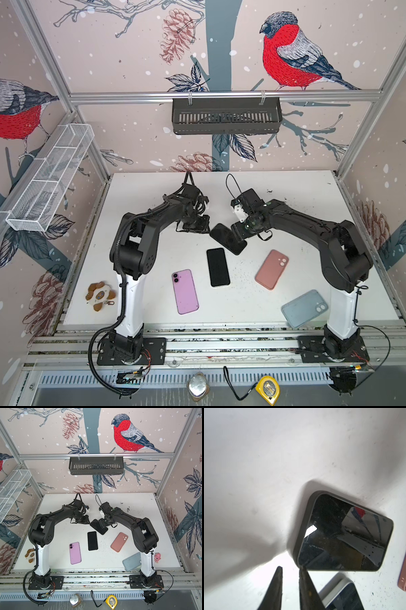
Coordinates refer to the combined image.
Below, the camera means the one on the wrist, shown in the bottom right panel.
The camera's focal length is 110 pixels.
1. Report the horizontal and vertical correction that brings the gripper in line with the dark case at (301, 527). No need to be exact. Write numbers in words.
right one centimetre / up two centimetres
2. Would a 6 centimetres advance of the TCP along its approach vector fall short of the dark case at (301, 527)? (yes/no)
no
